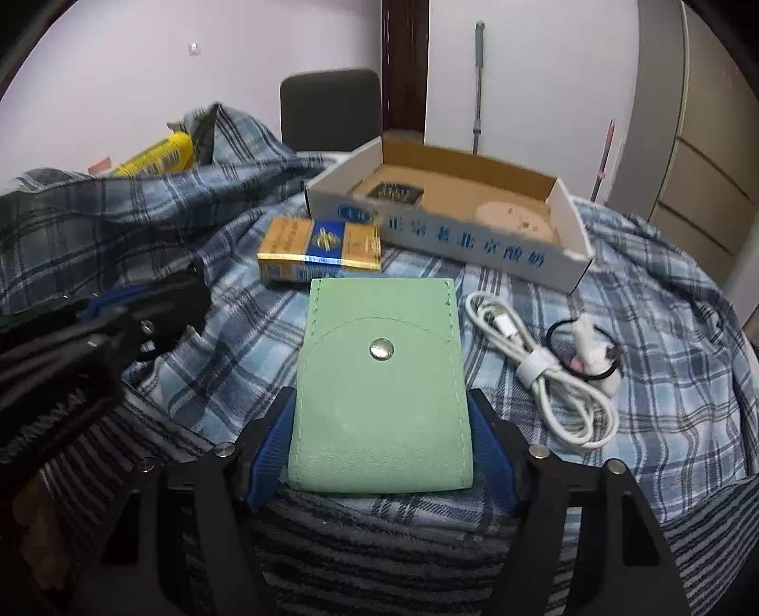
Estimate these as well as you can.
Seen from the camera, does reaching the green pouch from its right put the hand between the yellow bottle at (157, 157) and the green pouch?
no

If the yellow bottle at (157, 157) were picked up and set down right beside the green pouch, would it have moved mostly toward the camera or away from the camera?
toward the camera

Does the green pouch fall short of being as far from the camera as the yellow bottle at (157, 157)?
yes

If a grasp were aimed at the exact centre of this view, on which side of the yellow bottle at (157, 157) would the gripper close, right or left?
right

